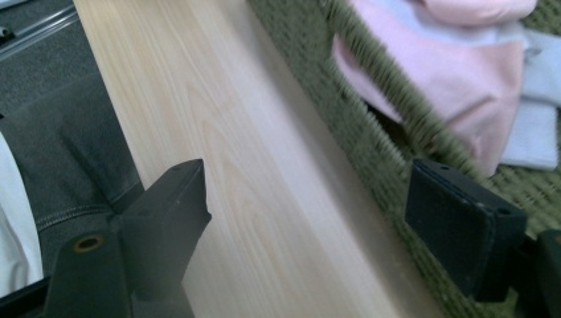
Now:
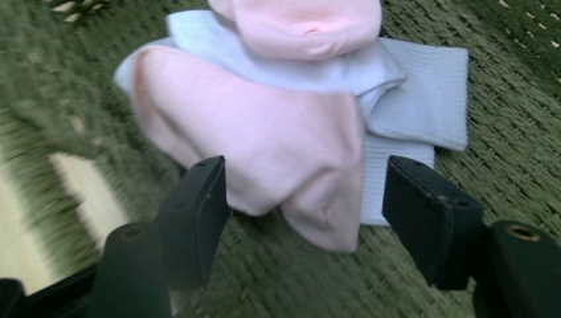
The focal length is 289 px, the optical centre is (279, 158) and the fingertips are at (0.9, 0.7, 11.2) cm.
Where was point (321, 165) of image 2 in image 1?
[486, 95]
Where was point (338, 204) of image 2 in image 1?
[490, 130]
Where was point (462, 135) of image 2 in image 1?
out of view
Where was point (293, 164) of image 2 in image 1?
[463, 92]
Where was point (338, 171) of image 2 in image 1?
[498, 101]
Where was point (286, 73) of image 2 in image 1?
[447, 34]
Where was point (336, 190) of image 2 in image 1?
[493, 117]
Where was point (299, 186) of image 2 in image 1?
[465, 110]
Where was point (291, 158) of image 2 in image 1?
[462, 87]
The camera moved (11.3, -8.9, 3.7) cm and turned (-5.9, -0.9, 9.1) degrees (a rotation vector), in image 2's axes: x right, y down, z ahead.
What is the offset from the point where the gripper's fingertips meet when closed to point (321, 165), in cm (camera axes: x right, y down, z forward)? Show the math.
Match in image 1: (486, 95)
Lens distortion: small
Corrected for the turn = (486, 95) rotated by (5.9, 0.9, -9.1) degrees = (485, 28)
Disparity in x = 485 - 321 = 164 px
Pixels from centre = 485 - 279 = 206 px
Depth = (focal length * move right - pixels from centre * move ahead) / disparity = (289 * 11.3 - 206 * 3.7) / 164 = (3265.7 - 762.2) / 164 = 2503.5 / 164 = 15.3 cm
Right of the camera = (x - centre x) * depth / focal length = (321 - 279) * 15.3 / 289 = 2.2 cm
Down from the camera = (y - centre y) * depth / focal length = (165 - 158) * 15.3 / 289 = 0.4 cm
From the fingertips = (right, down, depth) - fingertips = (2.2, 0.4, 15.3) - (0.9, 0.7, 11.2) = (1.3, -0.3, 4.1) cm
Between the fingers? no
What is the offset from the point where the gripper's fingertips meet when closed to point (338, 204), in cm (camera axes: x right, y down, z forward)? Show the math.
Match in image 1: (490, 130)
Lens distortion: small
Corrected for the turn = (490, 130) rotated by (5.9, 0.9, -9.1) degrees = (492, 64)
Disparity in x = 492 - 338 = 154 px
Pixels from centre = 492 - 279 = 213 px
Depth = (focal length * move right - pixels from centre * move ahead) / disparity = (289 * 11.3 - 213 * 3.7) / 154 = (3265.7 - 788.1) / 154 = 2477.6 / 154 = 16.1 cm
Right of the camera = (x - centre x) * depth / focal length = (338 - 279) * 16.1 / 289 = 3.3 cm
Down from the camera = (y - centre y) * depth / focal length = (204 - 158) * 16.1 / 289 = 2.6 cm
From the fingertips = (right, down, depth) - fingertips = (3.3, 2.6, 16.1) - (0.9, 0.7, 11.2) = (2.4, 1.9, 4.9) cm
Between the fingers? no
